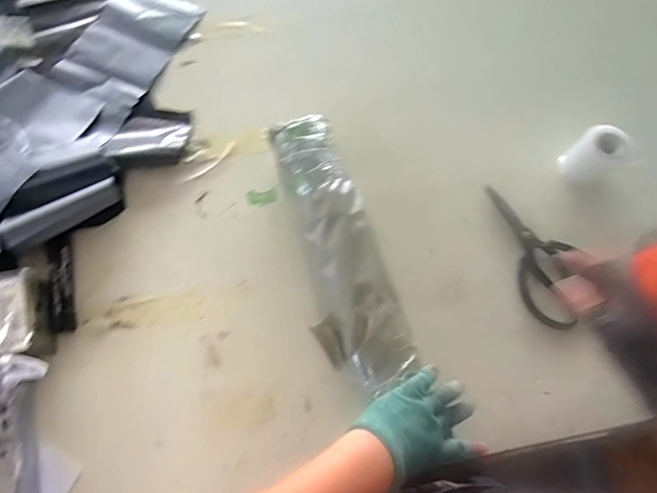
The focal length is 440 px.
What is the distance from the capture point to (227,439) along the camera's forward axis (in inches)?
20.57

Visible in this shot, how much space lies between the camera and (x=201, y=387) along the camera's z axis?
1.762 feet

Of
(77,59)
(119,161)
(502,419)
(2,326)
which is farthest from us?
(77,59)

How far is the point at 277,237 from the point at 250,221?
0.05 m

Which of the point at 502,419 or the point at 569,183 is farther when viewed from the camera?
the point at 569,183

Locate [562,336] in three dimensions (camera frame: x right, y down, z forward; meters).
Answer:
(0.297, 0.117, 0.582)

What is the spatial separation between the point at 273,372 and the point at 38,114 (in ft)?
1.72

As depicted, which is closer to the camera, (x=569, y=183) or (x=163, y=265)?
(x=163, y=265)

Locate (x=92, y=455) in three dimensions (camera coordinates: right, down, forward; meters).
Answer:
(-0.287, 0.254, 0.497)

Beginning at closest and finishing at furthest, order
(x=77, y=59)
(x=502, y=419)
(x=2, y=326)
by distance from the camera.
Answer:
(x=2, y=326)
(x=502, y=419)
(x=77, y=59)

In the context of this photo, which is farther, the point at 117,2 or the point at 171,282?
the point at 117,2

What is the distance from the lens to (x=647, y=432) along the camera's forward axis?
0.43 m

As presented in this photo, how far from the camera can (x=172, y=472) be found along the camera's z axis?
505 mm

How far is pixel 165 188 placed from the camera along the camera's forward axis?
0.64 meters

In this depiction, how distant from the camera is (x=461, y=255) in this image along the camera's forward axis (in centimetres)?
63.3

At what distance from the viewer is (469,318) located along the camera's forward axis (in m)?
0.59

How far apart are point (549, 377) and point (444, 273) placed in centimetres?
18.0

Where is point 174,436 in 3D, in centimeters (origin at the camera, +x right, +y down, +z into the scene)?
(-19.2, 23.6, 51.8)

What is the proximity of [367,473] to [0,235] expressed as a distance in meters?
0.54

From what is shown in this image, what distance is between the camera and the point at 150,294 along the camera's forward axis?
573 mm

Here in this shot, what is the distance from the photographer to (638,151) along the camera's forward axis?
637 mm

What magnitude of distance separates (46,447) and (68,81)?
1.794 ft

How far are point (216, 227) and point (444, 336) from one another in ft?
1.13
